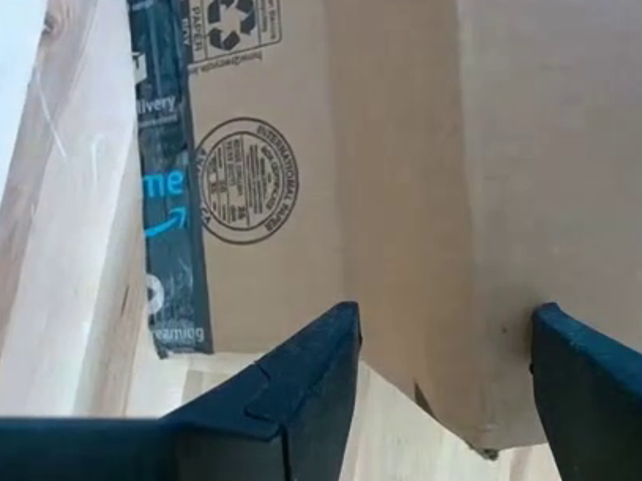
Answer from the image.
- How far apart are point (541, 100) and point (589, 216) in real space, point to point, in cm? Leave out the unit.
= 2.6
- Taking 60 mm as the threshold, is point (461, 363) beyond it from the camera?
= yes
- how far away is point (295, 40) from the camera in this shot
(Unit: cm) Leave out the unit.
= 14.9
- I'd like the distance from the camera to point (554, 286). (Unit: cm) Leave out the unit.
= 9.7
